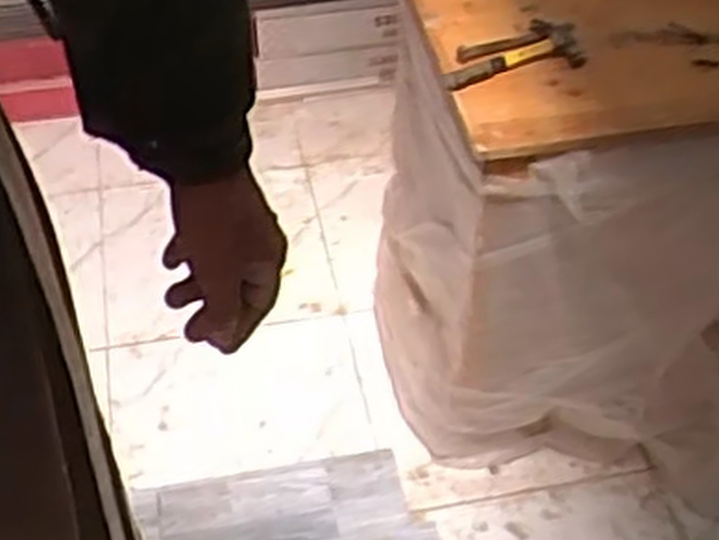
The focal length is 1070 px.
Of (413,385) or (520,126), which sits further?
(413,385)

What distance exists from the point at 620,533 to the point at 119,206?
4.209 feet

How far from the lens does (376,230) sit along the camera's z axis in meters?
2.221

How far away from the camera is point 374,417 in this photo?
2.024 meters

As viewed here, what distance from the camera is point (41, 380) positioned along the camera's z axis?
59.6cm

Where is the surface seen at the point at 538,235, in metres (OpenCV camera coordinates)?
(0.272, -0.052, 1.623)

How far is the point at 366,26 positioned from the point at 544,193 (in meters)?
1.049

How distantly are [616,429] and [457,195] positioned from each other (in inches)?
21.21

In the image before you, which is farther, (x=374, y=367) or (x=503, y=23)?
(x=374, y=367)

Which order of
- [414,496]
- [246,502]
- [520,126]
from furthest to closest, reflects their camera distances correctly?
1. [414,496]
2. [246,502]
3. [520,126]

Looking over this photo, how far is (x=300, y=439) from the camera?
205.0cm

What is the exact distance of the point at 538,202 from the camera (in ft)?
5.150

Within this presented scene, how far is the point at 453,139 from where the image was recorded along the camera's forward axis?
1620 millimetres

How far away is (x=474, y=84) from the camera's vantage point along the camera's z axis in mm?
1590

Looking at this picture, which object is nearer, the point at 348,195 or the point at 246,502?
the point at 246,502

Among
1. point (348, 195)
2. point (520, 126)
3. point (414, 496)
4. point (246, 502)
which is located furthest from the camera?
point (348, 195)

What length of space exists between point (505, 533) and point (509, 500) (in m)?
0.059

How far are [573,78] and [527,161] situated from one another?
0.500ft

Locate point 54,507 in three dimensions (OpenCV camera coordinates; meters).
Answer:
(-0.185, 0.144, 0.649)

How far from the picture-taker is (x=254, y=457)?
2.047m

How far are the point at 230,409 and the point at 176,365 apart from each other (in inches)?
5.89

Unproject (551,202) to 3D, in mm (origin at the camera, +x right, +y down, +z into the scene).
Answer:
(282, -99, 1568)

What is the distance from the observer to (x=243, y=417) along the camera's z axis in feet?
6.873
